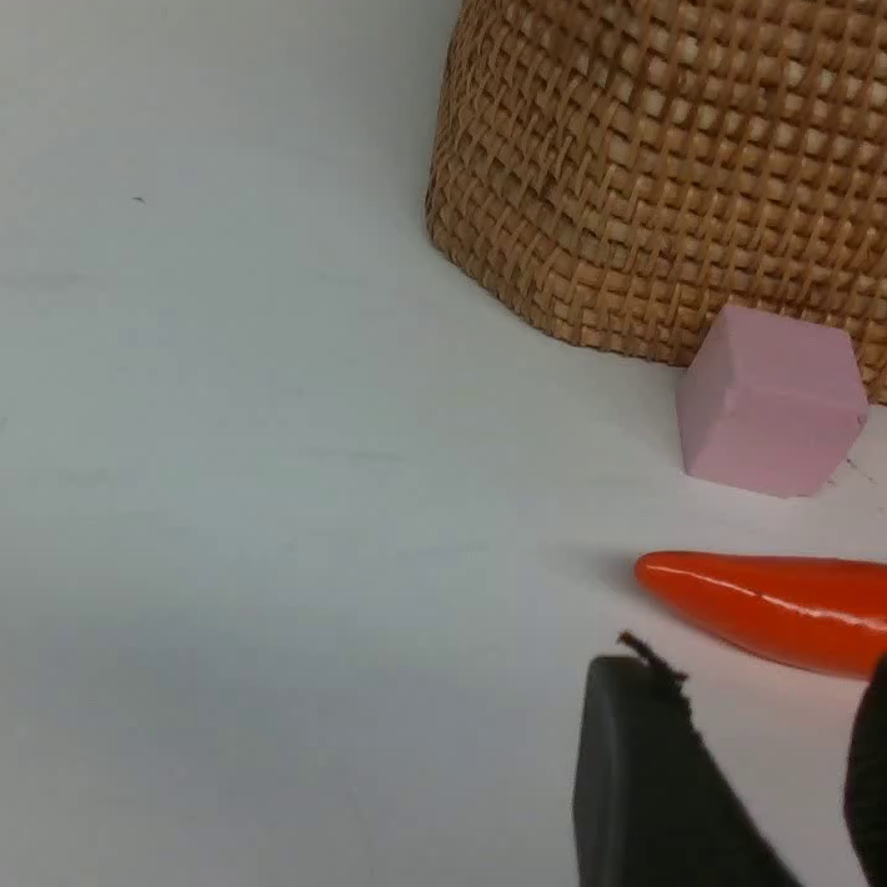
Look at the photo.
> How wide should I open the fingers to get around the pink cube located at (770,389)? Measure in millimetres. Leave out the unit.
50
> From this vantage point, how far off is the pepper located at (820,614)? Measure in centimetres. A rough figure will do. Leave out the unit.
25
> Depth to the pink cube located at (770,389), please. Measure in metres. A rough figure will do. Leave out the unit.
0.28
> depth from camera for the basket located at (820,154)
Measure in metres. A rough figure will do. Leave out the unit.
0.29
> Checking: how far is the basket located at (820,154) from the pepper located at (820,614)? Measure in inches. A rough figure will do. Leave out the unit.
5
